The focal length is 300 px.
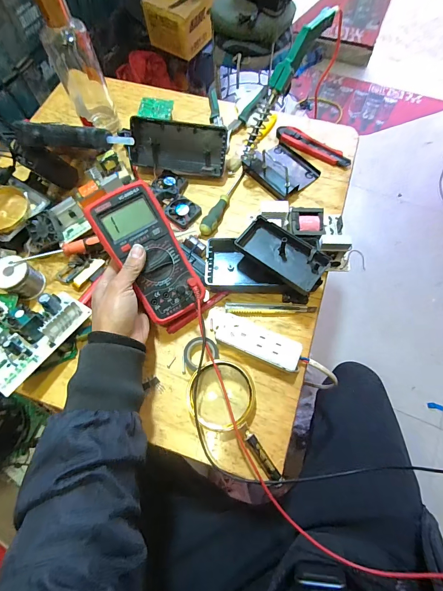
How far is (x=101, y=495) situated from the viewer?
26.8cm

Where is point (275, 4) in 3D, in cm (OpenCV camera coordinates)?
(17.2, -92.9, 97.2)

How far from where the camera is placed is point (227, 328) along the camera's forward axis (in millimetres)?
426

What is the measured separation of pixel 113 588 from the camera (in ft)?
0.79

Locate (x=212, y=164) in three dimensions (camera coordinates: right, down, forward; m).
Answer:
(-0.016, -0.241, 0.558)

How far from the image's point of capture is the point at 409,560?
0.38 meters

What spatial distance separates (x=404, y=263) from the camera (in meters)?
1.07

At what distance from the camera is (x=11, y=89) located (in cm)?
103.2

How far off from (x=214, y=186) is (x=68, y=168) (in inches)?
10.11

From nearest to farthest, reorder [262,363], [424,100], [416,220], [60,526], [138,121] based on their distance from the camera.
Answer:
[60,526]
[262,363]
[138,121]
[416,220]
[424,100]

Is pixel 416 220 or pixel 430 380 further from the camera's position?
pixel 416 220

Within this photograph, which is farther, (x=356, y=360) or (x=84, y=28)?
(x=356, y=360)

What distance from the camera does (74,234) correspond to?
19.22 inches

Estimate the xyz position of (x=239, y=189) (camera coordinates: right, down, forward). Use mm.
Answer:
(32, -193, 553)

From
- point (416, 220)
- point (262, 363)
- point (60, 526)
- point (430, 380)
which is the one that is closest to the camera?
point (60, 526)

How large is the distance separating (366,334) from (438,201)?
631 millimetres

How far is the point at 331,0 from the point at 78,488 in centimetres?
183.5

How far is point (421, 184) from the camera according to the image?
1243 mm

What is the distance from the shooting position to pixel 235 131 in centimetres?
60.4

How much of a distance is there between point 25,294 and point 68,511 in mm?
336

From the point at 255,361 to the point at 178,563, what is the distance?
1.045 feet
